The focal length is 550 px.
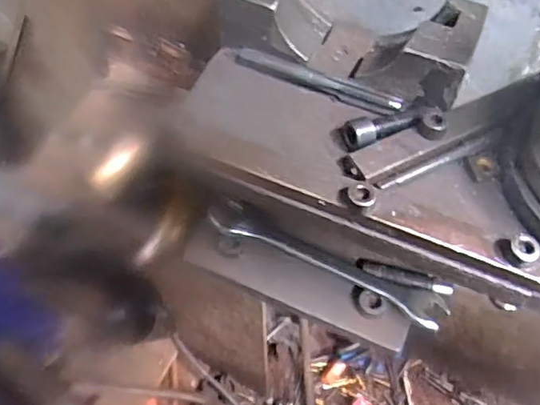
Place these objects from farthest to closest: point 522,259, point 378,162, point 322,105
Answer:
point 322,105 → point 378,162 → point 522,259

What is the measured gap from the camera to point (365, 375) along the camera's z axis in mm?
1274

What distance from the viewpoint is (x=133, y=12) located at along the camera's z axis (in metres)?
0.399

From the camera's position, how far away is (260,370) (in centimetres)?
106.2

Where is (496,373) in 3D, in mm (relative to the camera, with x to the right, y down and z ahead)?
(503, 380, 1213)

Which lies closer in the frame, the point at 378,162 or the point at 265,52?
the point at 378,162

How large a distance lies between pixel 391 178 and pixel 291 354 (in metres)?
1.086

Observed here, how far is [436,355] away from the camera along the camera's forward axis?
126.3 centimetres

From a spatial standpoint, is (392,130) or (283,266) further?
(283,266)

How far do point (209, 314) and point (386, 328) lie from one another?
25.24 inches

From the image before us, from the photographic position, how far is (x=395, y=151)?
253 mm

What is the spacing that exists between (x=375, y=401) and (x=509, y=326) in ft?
1.215

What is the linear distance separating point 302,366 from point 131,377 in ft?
1.263

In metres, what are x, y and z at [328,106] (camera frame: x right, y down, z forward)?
(0.030, -0.049, 0.278)

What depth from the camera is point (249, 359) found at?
1.040 m

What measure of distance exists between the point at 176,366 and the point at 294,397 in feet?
0.924

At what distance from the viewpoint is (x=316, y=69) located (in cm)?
29.1

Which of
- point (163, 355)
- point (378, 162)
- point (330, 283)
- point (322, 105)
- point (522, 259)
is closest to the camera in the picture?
point (522, 259)

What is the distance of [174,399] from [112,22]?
97.0 centimetres

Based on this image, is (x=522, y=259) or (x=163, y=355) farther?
(x=163, y=355)

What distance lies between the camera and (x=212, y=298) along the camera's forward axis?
2.925 feet

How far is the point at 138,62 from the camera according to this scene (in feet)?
1.459

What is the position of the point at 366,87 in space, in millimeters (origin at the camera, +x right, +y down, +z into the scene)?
(49, -58, 274)
